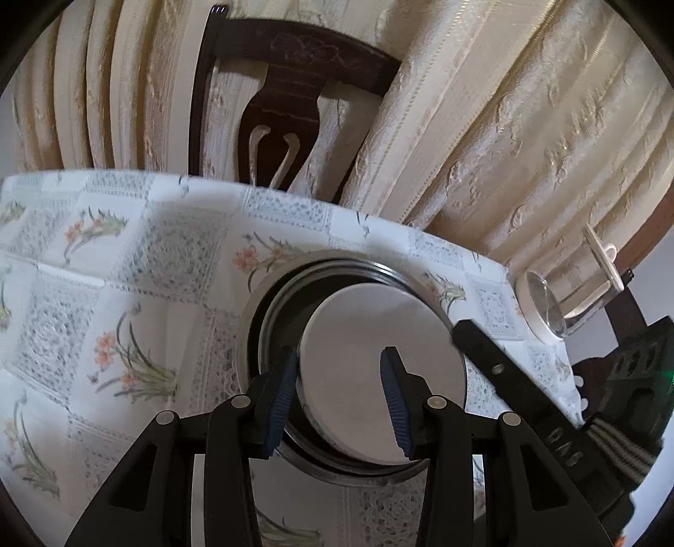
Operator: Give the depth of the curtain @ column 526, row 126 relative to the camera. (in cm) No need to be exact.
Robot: 42 centimeters
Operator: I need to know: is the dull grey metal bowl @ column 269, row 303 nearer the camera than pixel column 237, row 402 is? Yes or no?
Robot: no
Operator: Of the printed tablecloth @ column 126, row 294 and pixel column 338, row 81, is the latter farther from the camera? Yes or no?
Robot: yes
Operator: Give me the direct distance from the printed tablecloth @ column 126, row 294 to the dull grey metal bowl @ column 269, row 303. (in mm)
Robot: 129 millimeters
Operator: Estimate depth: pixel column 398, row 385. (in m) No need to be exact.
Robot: 0.09 meters
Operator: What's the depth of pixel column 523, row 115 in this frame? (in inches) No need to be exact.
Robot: 16 inches
